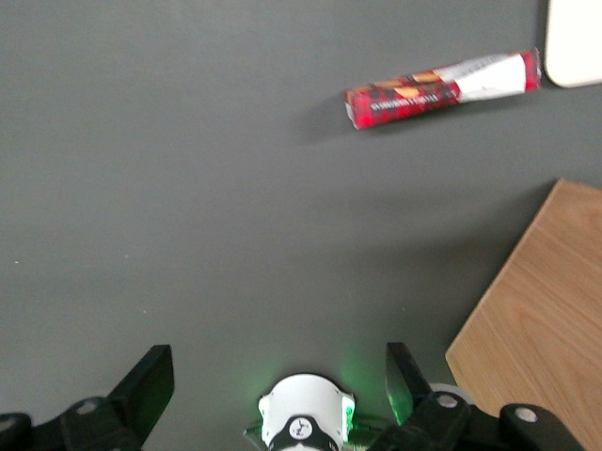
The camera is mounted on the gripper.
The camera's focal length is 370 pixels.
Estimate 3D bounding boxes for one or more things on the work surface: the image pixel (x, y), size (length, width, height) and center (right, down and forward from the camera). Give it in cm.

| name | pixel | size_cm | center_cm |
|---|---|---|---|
| red biscuit package | [492, 76] | [21.3, 4.7, 11.2] | [16.2, -17.0, 45.5] |

